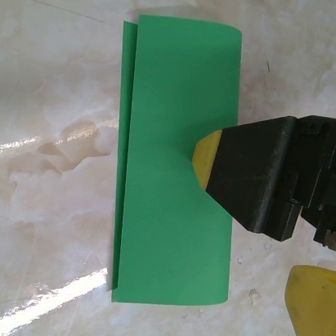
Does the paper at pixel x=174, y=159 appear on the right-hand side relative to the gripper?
Yes.
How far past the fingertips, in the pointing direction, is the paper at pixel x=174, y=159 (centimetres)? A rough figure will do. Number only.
13
